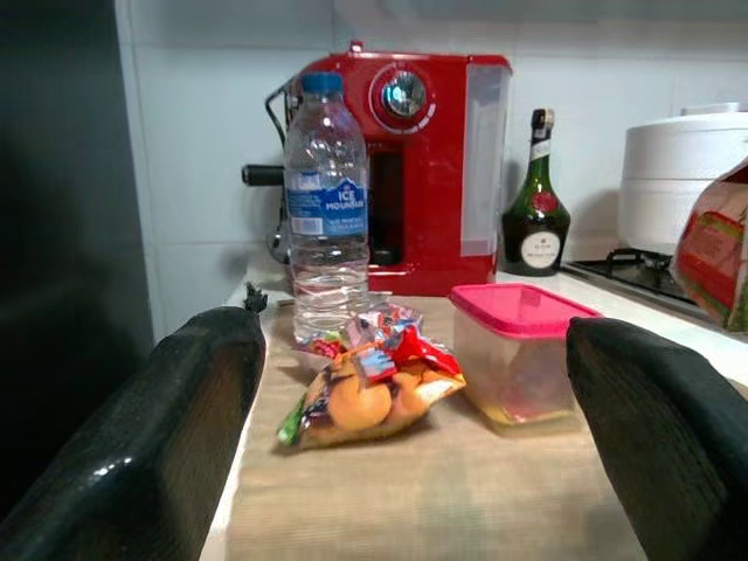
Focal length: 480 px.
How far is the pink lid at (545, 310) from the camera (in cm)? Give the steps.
Actual span ≈ 7.4 cm
Edges: (463, 310), (595, 310)
Span in the image = 595 - 463 = 132 px
Depth = focal length * actual span / span in the image = 480 * 7.4 / 132 = 26.9 cm
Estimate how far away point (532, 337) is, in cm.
24.2
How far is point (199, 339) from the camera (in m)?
0.07
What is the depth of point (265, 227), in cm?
73.3
